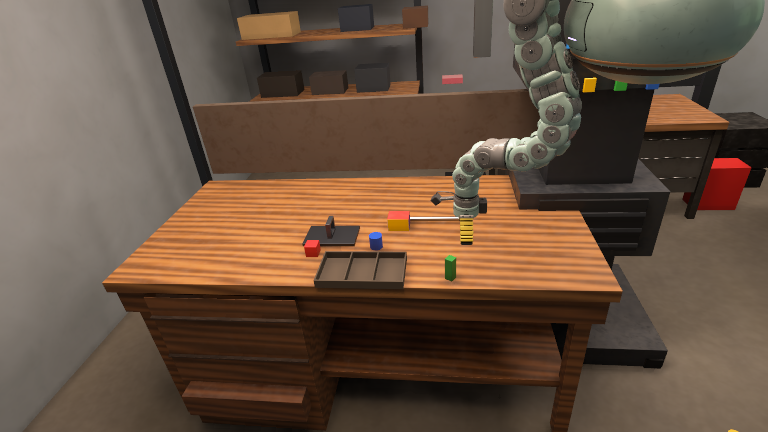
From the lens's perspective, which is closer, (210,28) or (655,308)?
(655,308)

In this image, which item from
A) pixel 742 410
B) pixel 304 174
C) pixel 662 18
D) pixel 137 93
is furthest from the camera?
pixel 304 174

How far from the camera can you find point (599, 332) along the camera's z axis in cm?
223.1

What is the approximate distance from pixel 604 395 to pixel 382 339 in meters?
1.093

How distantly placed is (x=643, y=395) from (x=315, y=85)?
3.246 m

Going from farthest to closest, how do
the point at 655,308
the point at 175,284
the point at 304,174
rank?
the point at 304,174 → the point at 655,308 → the point at 175,284

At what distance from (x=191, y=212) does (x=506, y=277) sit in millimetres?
1527

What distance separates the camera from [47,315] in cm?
226.4

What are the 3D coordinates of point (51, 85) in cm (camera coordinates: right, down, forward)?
(-177.5, -69.7, 229.6)

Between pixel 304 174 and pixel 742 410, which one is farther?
pixel 304 174

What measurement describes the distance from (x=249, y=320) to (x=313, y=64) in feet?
11.078

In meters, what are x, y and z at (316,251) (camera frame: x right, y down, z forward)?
(-0.266, 0.140, 1.693)

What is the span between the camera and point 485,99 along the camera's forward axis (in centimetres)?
200.9

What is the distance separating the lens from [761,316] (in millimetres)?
2395

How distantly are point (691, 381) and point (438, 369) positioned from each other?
50.22 inches

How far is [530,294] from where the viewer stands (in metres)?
1.459

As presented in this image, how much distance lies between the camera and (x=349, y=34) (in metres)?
3.463

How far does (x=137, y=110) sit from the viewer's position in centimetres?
293.9

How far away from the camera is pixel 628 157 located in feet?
5.928

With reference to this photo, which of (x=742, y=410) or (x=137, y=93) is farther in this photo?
(x=137, y=93)

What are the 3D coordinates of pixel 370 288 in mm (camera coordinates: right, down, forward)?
(-48, 255, 1515)

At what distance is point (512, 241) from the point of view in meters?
1.698

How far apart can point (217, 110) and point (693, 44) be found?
6.625 feet
